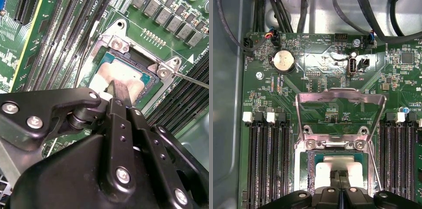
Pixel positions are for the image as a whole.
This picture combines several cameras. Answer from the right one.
### Is the socket at pixel <336, 143> nearer than 10 centimeters to the camera or not?
(1) No (2) Yes
(1)

### the green board at pixel <320, 56> or the cpu at pixel <357, 170> nearer to camera
(1) the cpu (2) the green board
(1)

### distance from camera to pixel <370, 82>?
(1) 29.2 centimeters (2) 16.9 centimeters (3) 9.8 centimeters (4) 50.5 centimeters
(2)

